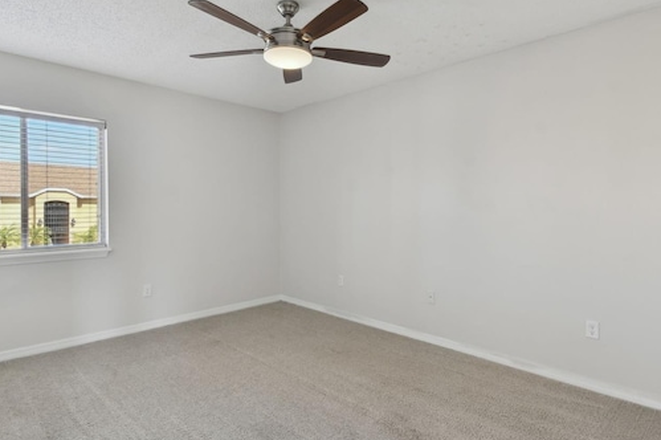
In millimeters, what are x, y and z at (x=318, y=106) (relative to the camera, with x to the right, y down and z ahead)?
(-141, -1325, 4530)

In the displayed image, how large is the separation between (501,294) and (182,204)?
3.19m

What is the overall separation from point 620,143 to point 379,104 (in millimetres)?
2061

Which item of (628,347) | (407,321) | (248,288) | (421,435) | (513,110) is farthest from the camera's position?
(248,288)

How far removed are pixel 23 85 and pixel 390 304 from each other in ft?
12.2

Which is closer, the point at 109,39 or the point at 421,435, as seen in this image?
the point at 421,435

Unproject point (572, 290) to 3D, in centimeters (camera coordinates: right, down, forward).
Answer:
(169, 49, 276)

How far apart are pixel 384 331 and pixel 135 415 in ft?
7.49

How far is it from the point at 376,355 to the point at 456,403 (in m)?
0.87

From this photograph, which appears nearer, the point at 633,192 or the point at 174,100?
the point at 633,192

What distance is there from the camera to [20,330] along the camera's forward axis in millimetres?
3170

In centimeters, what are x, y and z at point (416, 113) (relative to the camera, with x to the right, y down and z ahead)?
(80, -99, 361)

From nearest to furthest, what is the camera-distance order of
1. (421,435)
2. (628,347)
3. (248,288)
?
(421,435), (628,347), (248,288)

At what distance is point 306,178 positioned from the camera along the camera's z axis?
4716 mm

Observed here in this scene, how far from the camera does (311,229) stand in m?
4.68

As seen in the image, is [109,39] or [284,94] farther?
[284,94]

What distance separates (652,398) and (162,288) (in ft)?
13.2

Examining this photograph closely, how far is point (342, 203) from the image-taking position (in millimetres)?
4338

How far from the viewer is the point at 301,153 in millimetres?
4758

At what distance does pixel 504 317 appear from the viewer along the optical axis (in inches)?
122

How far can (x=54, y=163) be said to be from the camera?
3.37m

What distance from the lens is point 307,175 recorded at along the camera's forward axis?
15.4ft

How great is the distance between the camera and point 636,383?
8.26ft
